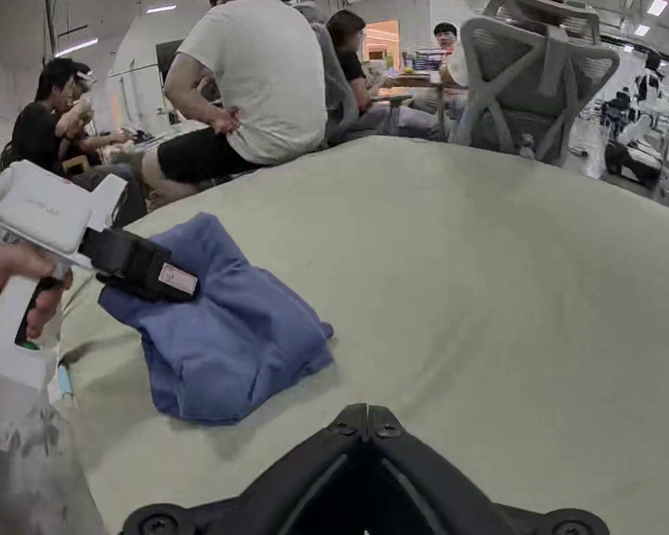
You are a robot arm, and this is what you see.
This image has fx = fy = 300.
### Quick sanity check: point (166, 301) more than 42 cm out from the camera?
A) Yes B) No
B

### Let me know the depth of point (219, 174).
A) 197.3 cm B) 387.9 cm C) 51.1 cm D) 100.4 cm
D

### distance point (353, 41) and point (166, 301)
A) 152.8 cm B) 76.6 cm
A

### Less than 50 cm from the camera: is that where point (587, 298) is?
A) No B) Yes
B

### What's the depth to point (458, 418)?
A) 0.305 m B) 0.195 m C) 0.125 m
B

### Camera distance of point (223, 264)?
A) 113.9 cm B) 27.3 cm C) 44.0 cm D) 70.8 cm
B

